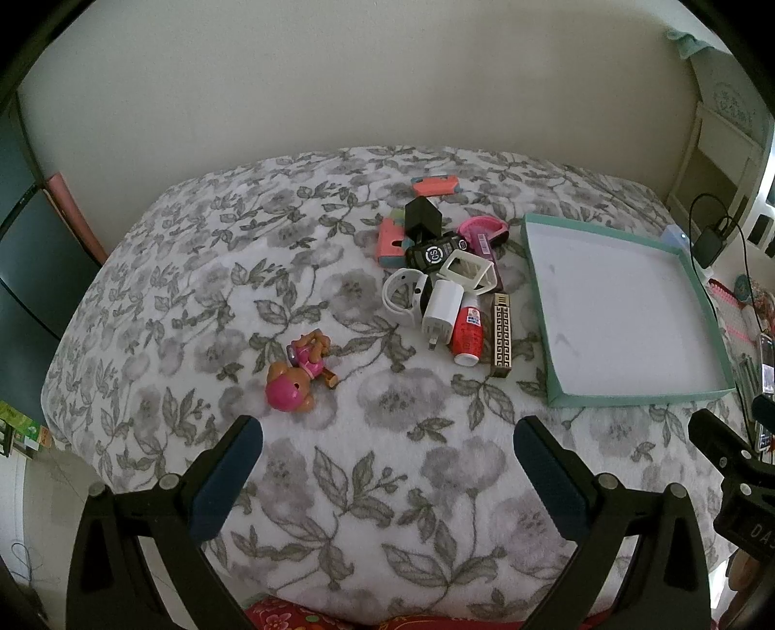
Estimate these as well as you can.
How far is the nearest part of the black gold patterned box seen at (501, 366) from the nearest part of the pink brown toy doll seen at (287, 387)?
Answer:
around 13.3 centimeters
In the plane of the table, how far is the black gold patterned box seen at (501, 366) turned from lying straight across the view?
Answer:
around 79 degrees
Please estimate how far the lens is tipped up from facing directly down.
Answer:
around 36 degrees
